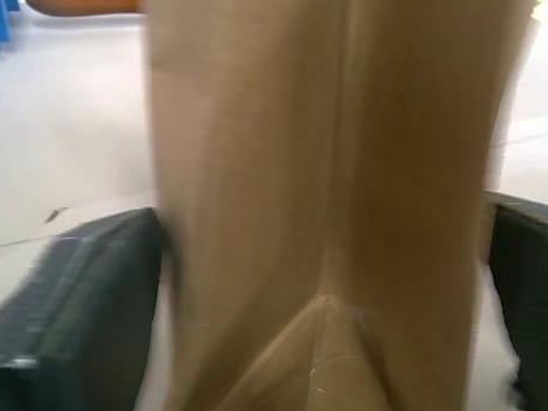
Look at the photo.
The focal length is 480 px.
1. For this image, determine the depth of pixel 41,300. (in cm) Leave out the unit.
6.0
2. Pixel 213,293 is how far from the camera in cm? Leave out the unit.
8.5
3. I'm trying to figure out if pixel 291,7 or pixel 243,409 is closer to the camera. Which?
pixel 291,7
